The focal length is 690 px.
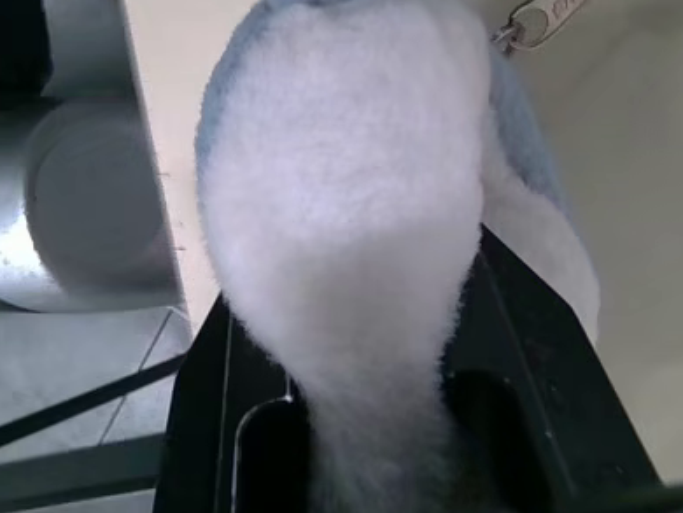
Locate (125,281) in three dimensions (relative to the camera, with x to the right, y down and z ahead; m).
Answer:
(-0.080, 0.009, 0.251)

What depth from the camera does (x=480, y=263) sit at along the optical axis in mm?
74

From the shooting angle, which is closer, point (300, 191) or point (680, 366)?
point (300, 191)

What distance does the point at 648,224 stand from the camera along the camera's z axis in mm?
146

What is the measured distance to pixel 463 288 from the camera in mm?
69

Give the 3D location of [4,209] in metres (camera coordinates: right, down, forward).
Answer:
(-0.119, -0.016, 0.234)

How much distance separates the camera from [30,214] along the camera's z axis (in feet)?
0.768

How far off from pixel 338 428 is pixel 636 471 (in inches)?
0.98

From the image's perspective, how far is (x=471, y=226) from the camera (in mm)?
67

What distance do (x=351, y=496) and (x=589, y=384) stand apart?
0.079 ft

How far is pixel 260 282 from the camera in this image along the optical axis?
63 millimetres

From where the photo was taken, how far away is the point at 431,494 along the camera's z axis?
66mm

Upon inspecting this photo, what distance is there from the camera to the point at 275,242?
6.2 cm

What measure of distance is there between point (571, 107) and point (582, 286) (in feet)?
0.163

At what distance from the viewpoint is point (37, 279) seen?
9.42 inches

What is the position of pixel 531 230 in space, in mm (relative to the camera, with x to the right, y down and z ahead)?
(28, -4, 105)

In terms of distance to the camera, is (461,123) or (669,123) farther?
(669,123)

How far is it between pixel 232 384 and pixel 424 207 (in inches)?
0.98

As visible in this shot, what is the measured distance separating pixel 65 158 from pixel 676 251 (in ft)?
0.640

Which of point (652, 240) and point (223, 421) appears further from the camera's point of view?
point (652, 240)

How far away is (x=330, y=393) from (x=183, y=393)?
15 millimetres
